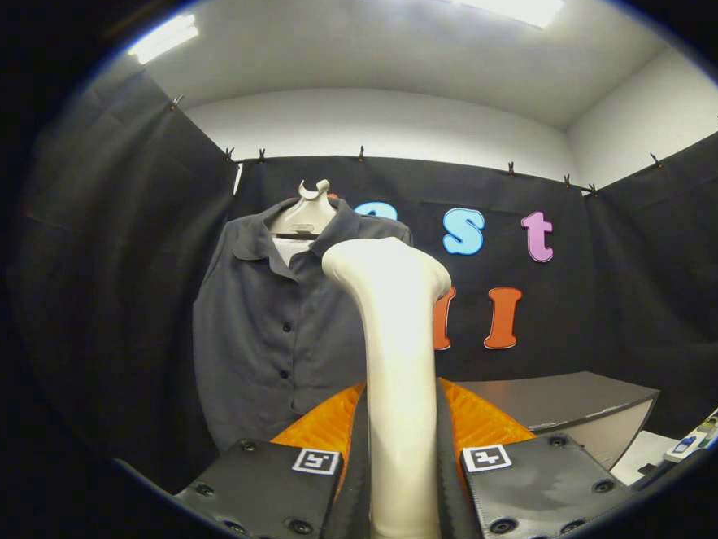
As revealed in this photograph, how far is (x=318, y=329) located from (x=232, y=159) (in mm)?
1743

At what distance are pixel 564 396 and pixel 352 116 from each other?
2.73 metres

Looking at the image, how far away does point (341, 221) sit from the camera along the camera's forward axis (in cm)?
49.7

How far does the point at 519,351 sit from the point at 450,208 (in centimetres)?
87.0

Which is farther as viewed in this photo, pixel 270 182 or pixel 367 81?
pixel 367 81

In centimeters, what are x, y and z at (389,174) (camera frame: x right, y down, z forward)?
(15.0, -58.2, 133.9)

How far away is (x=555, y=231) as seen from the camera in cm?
113.3

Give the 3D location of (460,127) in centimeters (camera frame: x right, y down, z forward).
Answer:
(90.5, -158.1, 207.9)

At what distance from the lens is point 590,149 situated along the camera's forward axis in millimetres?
1636

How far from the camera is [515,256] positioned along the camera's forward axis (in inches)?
44.24

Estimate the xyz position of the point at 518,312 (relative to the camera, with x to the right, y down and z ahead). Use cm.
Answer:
(73.1, 23.0, 106.2)

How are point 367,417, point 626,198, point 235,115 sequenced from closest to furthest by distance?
1. point 367,417
2. point 626,198
3. point 235,115

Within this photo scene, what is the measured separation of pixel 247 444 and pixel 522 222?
1.44 meters

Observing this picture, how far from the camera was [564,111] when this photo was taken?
5.628 feet

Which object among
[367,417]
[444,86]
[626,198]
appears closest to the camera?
[367,417]

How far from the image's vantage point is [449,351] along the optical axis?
106.1 centimetres

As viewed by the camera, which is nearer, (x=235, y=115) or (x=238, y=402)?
(x=238, y=402)

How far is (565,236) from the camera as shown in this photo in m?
1.12

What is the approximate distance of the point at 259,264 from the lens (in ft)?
1.63

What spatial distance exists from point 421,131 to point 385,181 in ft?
4.08

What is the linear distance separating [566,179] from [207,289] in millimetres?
1913

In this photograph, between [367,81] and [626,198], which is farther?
[367,81]

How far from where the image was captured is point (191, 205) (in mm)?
1074
